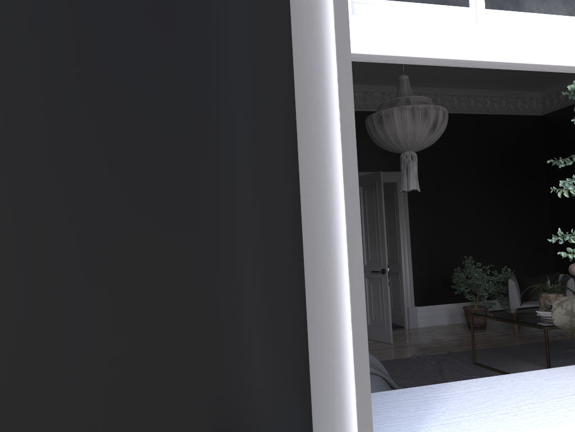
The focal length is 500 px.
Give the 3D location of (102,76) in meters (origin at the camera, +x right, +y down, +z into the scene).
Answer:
(-0.40, -0.32, 1.08)

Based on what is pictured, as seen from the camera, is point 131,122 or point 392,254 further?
point 392,254

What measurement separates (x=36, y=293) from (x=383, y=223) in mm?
6149

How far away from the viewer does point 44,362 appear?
1012mm

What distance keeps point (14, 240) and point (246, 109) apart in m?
0.57

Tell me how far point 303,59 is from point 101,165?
500 mm

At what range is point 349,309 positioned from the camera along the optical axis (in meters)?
0.91

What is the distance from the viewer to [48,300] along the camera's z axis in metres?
1.02

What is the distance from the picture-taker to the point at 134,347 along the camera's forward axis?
1.06m

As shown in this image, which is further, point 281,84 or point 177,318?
point 281,84

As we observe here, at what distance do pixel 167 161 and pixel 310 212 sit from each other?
0.34m

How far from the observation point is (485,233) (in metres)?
8.50

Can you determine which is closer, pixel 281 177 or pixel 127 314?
pixel 127 314

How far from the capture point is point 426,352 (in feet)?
20.3

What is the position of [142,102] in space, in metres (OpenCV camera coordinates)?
(-0.32, -0.27, 1.09)

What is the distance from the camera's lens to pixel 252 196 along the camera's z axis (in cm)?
115

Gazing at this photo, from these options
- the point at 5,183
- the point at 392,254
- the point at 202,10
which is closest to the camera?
the point at 5,183

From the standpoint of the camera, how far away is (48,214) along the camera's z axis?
103 centimetres

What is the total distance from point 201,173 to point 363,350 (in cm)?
53

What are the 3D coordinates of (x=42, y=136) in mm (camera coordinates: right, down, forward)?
(-511, -185, 1037)

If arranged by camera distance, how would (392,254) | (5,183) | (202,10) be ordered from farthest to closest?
(392,254), (202,10), (5,183)

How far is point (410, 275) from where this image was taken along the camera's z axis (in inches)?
317

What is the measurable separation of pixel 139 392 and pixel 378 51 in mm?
984
